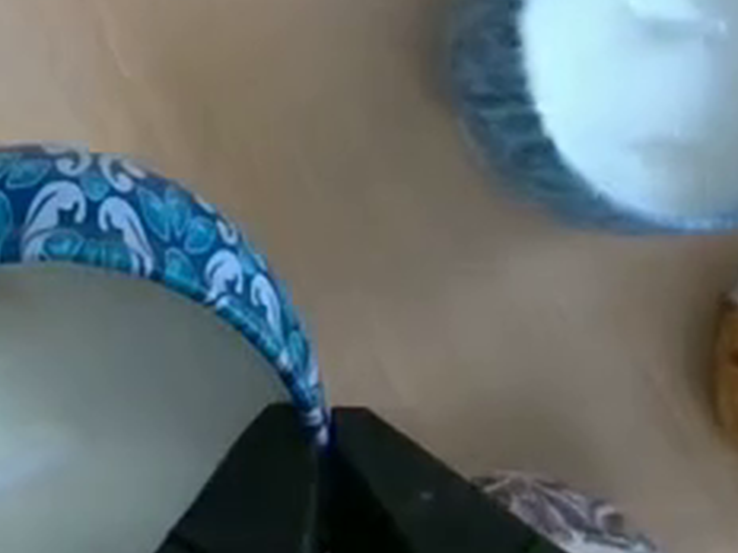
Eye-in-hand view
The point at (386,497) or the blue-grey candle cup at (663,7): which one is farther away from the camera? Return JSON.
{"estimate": "blue-grey candle cup at (663,7)"}
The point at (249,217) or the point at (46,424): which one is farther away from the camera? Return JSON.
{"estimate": "point at (249,217)"}
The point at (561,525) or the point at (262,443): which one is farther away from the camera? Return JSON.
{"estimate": "point at (561,525)"}
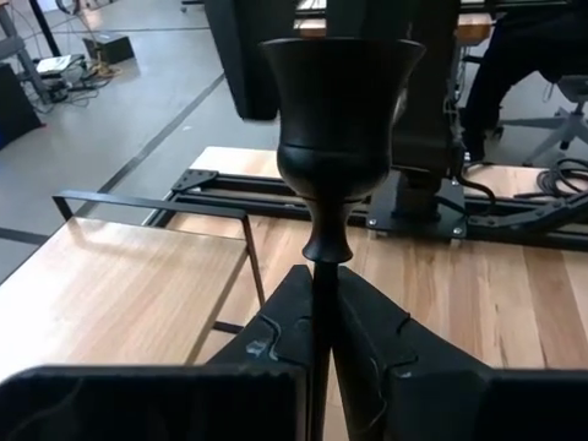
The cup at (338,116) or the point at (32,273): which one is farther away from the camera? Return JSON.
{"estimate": "point at (32,273)"}
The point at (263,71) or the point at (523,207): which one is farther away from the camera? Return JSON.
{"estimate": "point at (523,207)"}
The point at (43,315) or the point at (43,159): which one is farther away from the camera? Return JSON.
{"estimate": "point at (43,159)"}
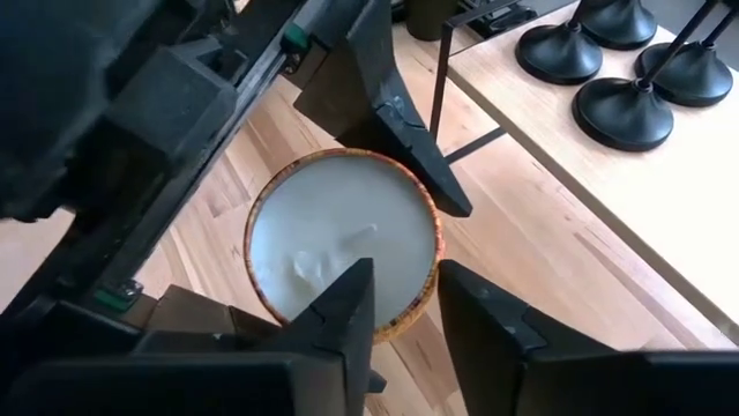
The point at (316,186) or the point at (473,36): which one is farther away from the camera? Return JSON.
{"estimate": "point at (473,36)"}
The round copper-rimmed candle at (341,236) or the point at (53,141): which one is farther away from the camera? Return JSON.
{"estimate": "round copper-rimmed candle at (341,236)"}
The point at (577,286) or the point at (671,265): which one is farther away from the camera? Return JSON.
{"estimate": "point at (577,286)"}
